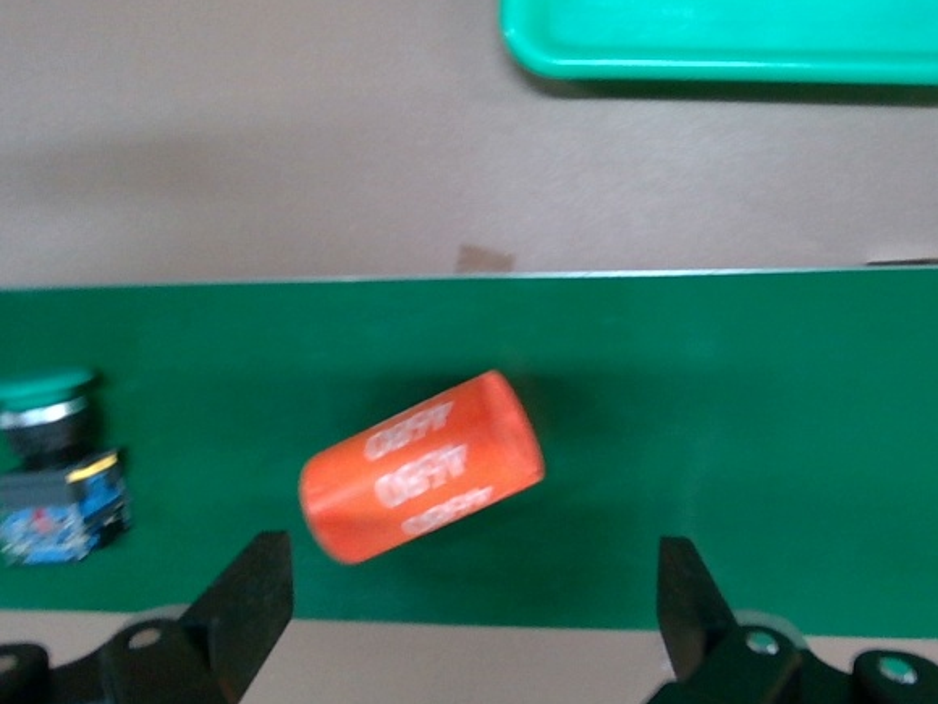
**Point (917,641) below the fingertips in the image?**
Yes.

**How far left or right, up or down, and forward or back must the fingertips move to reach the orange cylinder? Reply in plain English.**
For the jaws to reach the orange cylinder, they need to travel 2.0 cm left, 1.3 cm up and 3.3 cm forward.

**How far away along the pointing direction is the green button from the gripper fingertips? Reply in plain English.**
Looking down the gripper's axis, the fingertips are behind the green button by 9.0 cm.

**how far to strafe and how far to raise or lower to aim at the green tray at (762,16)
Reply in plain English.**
Relative to where the gripper currently aims, the green tray lies 12.8 cm right and 19.0 cm up.

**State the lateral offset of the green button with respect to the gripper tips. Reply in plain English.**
The side-to-side move that centers the gripper on the green button is 18.1 cm left.

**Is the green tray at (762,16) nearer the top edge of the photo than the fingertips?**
Yes.

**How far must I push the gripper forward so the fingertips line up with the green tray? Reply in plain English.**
The green tray lies ahead of the gripper tips, along the gripper axis, by 15.5 cm.

